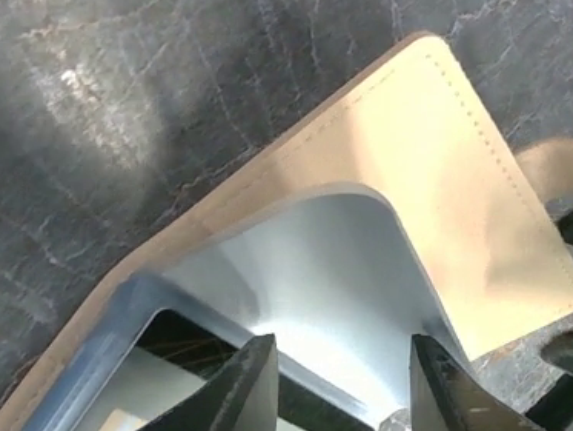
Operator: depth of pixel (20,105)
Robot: approx. 124 mm
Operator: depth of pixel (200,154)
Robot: approx. 146 mm
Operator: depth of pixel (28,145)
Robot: approx. 127 mm
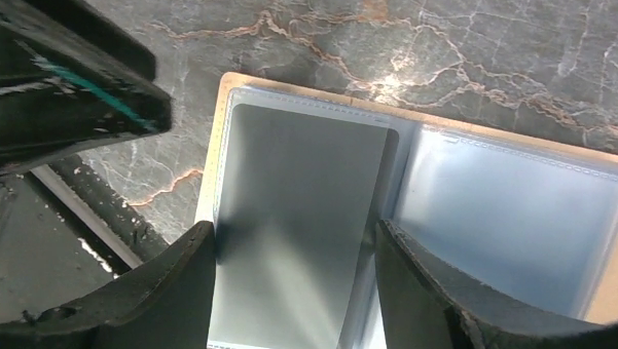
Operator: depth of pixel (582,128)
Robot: approx. 137 mm
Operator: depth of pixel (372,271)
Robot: approx. 152 mm
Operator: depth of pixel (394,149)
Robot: approx. 145 mm
